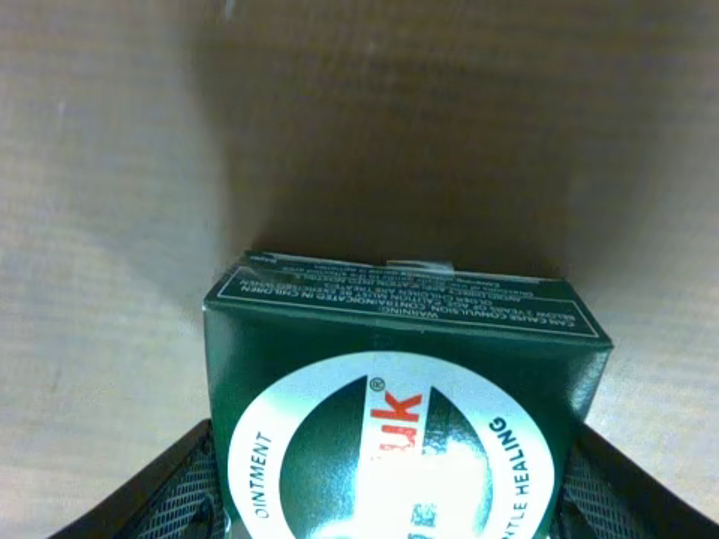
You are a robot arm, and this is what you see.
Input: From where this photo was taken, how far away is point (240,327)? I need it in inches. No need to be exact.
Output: around 3 inches
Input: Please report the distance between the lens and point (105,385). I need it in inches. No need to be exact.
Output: around 5 inches
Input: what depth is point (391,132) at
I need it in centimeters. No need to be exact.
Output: around 8 centimeters
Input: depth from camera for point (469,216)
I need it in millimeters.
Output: around 87 millimeters
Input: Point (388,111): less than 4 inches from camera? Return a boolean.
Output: true
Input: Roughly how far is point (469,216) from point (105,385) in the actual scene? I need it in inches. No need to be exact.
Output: around 4 inches
